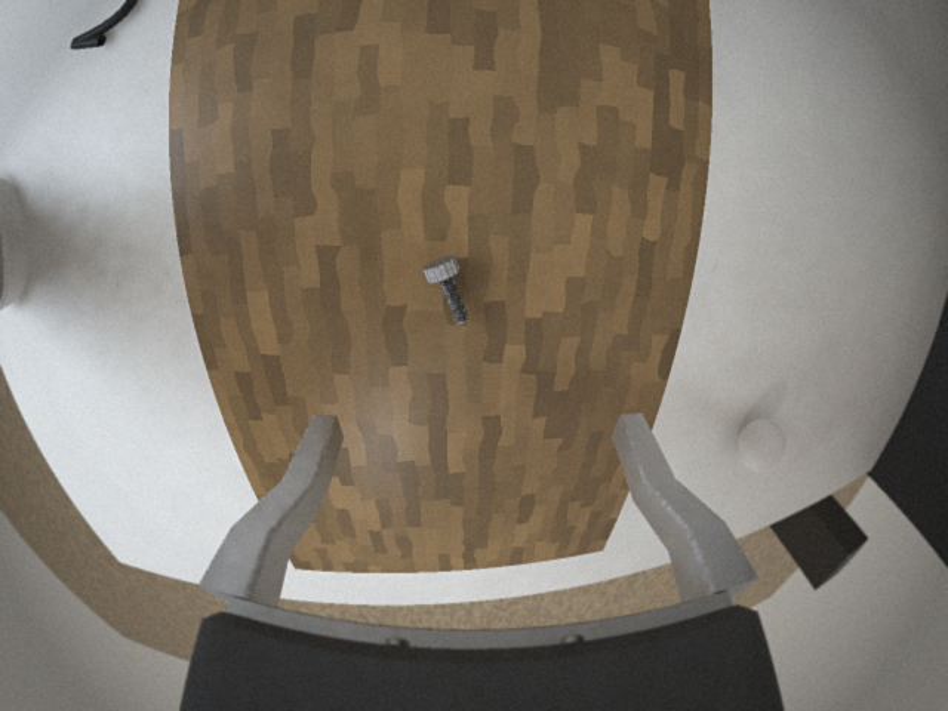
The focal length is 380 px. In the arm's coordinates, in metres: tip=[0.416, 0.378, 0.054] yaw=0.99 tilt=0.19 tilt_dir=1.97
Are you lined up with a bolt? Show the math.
Bolt: at (443, 274)
Spot straight below the gripper: (463, 353)
Offset right in the picture ≈ -0.009 m
Offset up in the picture ≈ 0.042 m
Picture right, in the arm's axes = (cos(yaw), sin(yaw)) = (cos(0.99), sin(0.99)) = (0.549, 0.836)
Picture up, in the arm's axes = (-sin(yaw), cos(yaw)) = (-0.836, 0.549)
Move = offset right * picture right + offset up * picture up = -0.009 * (0.549, 0.836) + 0.042 * (-0.836, 0.549) = (-0.040, 0.016) m
Goal = tip + move = (0.416, 0.378) + (-0.040, 0.016) = (0.376, 0.394) m
Distance to move = sqrt((-0.040)^2 + 0.016^2) = 0.043 m
Lined up (within 0.02 m)? 0.043 >= 0.02, so no
